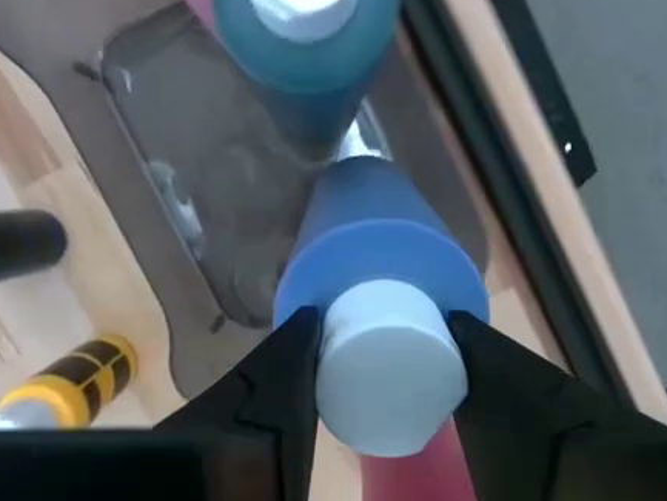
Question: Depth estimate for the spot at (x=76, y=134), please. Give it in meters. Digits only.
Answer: 0.267

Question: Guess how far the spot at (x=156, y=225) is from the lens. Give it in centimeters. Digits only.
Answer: 27.4

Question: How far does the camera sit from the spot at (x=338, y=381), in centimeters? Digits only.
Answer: 9.1

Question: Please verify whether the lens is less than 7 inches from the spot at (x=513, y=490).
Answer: Yes.

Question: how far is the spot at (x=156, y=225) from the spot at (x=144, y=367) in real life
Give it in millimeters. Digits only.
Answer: 80

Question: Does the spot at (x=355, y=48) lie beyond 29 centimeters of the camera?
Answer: No.

